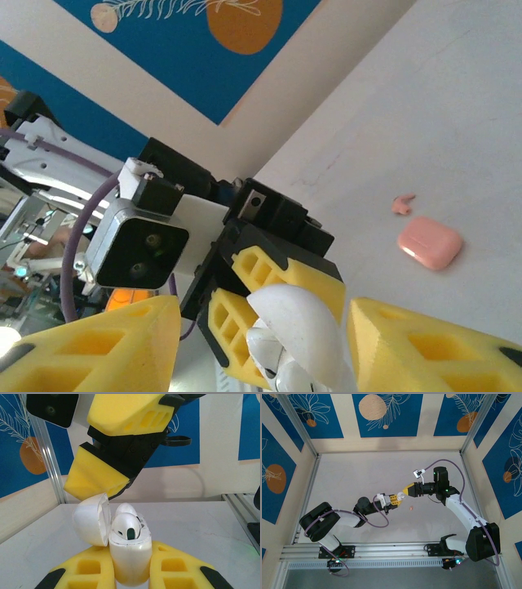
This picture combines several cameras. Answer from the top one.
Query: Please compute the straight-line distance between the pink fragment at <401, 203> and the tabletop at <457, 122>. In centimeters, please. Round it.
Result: 13 centimeters.
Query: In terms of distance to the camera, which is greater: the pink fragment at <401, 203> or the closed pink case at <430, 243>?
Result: The pink fragment.
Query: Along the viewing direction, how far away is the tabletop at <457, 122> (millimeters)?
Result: 395 millimeters.
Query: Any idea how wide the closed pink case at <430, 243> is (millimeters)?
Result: 57 millimeters.
